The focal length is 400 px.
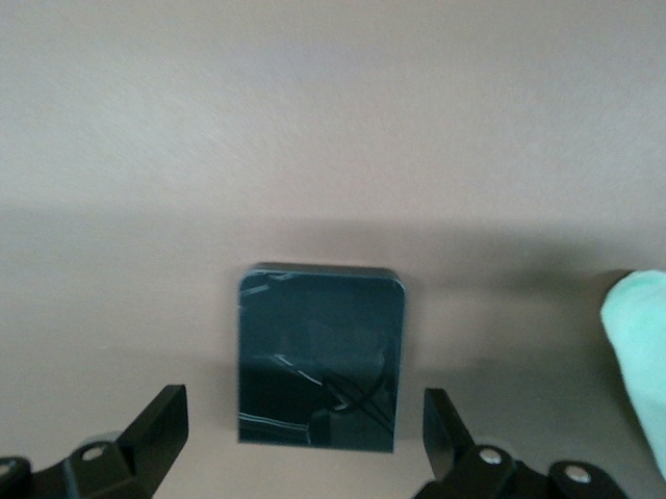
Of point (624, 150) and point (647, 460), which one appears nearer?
point (624, 150)

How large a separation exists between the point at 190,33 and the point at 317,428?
185 mm

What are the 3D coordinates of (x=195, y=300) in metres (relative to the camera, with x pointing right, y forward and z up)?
(-0.066, 0.189, -0.023)

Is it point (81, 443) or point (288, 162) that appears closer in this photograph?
point (288, 162)

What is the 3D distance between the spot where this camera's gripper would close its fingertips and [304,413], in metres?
0.03

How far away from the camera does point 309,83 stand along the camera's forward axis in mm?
171

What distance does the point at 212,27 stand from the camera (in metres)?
0.17

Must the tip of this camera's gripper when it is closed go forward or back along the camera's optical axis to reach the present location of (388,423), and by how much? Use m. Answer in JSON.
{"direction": "forward", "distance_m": 0.022}

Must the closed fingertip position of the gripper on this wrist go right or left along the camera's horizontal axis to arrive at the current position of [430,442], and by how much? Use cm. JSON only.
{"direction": "right", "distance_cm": 4.3}

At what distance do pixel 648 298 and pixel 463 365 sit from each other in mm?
79

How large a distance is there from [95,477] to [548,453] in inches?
7.60

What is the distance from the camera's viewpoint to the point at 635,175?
17.2cm

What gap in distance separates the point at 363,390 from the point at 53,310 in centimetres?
15.3

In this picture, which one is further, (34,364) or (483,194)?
(34,364)

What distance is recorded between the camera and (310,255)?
18.4 centimetres

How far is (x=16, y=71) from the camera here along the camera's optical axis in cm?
17.5

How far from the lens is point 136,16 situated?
6.69 inches

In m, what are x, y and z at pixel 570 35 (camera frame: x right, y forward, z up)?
(0.097, 0.165, 0.089)

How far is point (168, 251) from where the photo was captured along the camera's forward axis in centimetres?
18.5

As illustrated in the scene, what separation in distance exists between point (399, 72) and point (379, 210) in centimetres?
5.9

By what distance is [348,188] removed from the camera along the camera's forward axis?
0.18m

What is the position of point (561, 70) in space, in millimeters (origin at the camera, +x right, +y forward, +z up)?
(94, 167, 76)

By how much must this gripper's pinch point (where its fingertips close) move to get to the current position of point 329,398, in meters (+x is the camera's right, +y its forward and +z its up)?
(0.008, 0.021, -0.008)

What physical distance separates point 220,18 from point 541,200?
159 millimetres

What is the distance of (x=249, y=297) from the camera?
17.8 cm
